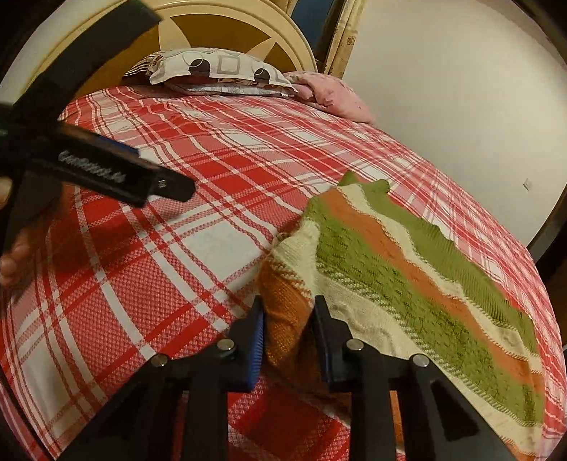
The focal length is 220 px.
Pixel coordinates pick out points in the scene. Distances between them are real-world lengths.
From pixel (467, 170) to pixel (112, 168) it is 2.187 m.
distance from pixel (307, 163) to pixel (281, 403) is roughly 0.308 m
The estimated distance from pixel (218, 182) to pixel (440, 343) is 0.242 m.
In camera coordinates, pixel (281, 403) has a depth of 0.084 m.
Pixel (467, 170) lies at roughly 1.381 m from the camera.
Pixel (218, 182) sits 0.214 m from the camera.
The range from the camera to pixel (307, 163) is 0.326 m.
